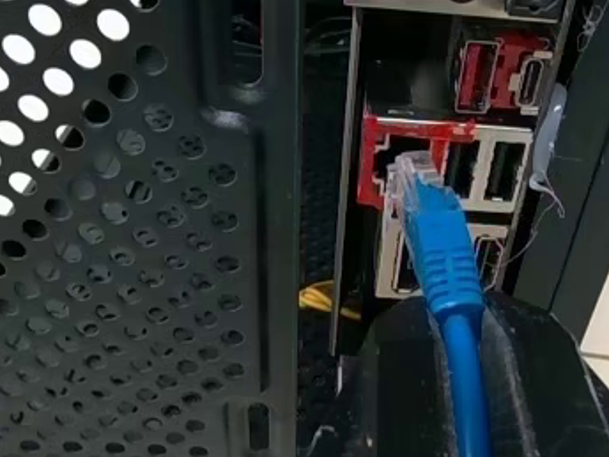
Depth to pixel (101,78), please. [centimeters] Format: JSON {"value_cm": 12.3}
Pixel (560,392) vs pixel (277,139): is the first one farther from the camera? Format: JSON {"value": false}
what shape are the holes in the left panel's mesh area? They're round.
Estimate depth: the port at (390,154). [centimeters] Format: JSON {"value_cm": 13.1}
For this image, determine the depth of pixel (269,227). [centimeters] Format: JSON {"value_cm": 14.1}
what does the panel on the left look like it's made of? It looks like black-painted metal.
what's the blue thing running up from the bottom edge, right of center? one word Cable
